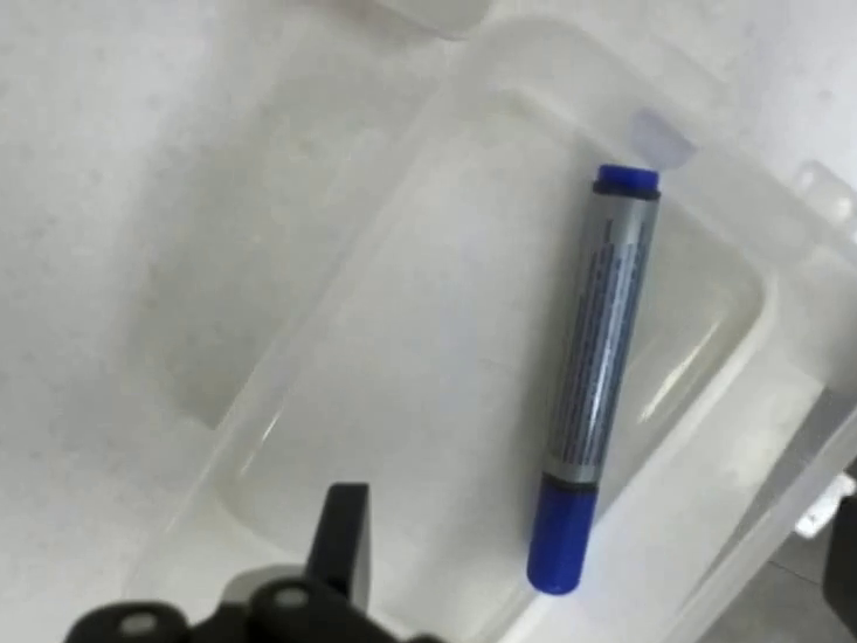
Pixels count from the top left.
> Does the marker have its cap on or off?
Cap on.
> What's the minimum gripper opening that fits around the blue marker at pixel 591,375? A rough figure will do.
17 mm
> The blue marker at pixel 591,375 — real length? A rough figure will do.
129 mm
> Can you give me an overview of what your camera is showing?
I'm looking down at a clear plastic container on a pale, lightly speckled surface. A marker with a silver barrel and blue ends lies across it. Dark parts of the gripper show along the bottom and right edges.
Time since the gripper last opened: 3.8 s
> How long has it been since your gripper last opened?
It has been 3.8 seconds since my gripper last opened.
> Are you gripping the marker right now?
No, it isn't gripped.
